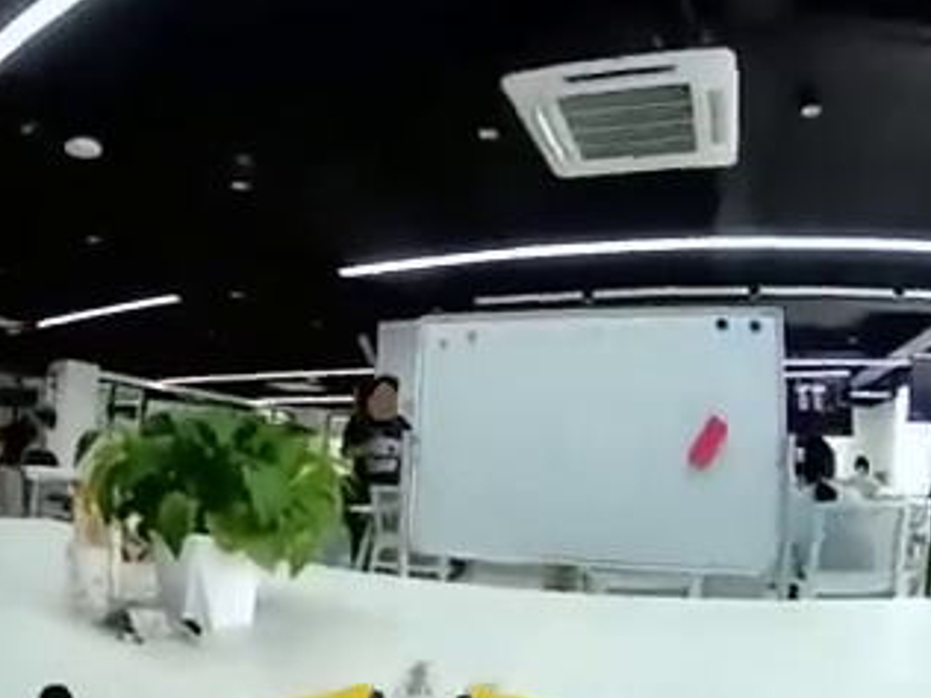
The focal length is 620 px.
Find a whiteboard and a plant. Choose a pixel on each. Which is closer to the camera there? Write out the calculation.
Whiteboard: at (558, 422), depth ≈ 141.7 cm
Plant: at (254, 481), depth ≈ 72.6 cm
Compare the depths: 72.6 < 141.7
Answer: plant
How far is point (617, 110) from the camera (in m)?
2.290
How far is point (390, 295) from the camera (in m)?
5.327
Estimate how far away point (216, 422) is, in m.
0.786
